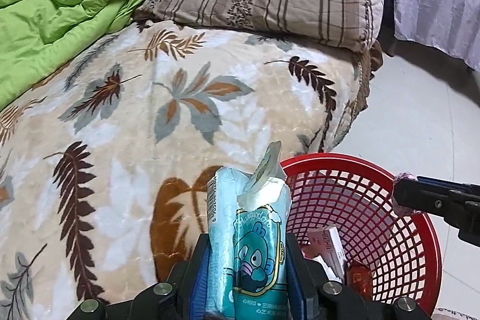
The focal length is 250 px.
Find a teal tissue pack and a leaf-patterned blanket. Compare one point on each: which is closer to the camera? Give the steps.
Teal tissue pack: at (248, 209), depth ≈ 11.2 cm
Leaf-patterned blanket: at (87, 179), depth ≈ 23.1 cm
Comparison: 11.2 < 23.1
Closer: teal tissue pack
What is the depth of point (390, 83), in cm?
118.7
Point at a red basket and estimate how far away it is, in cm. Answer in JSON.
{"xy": [342, 190], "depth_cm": 27.5}
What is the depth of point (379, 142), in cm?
89.6
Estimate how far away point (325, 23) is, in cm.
36.8
